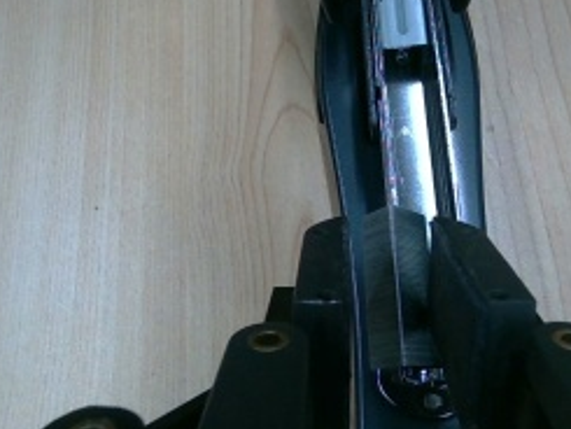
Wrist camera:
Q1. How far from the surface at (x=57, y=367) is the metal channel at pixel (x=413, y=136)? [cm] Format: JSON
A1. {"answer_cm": 12.8}

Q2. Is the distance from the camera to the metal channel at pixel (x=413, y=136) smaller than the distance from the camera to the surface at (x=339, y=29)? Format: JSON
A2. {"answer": true}

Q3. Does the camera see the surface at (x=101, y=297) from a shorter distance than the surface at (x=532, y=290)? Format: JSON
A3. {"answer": false}

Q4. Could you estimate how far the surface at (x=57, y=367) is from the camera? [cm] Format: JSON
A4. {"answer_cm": 16.4}

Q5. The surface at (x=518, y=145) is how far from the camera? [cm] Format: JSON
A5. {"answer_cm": 15.9}

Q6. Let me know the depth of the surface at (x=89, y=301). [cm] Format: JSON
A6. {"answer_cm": 16.9}

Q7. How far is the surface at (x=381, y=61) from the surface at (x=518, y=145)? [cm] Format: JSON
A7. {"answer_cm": 6.0}

